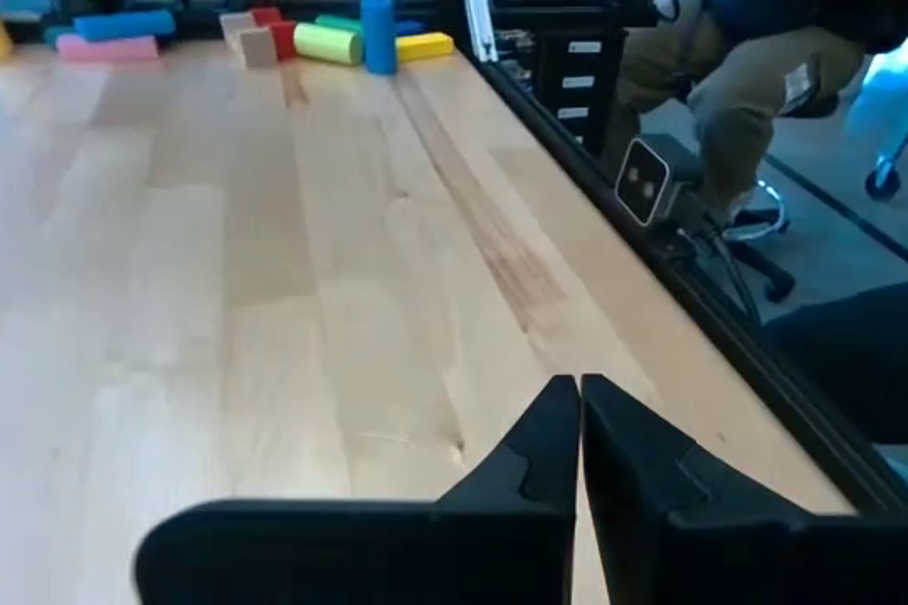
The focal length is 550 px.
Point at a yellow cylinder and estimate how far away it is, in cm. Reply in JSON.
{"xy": [323, 42], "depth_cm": 50.9}
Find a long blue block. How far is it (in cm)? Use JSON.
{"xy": [101, 27], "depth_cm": 47.8}
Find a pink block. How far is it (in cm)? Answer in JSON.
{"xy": [135, 49], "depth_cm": 49.0}
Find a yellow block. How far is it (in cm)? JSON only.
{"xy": [427, 44], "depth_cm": 54.7}
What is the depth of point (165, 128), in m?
0.399
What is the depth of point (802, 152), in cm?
226.0
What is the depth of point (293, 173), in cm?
36.7
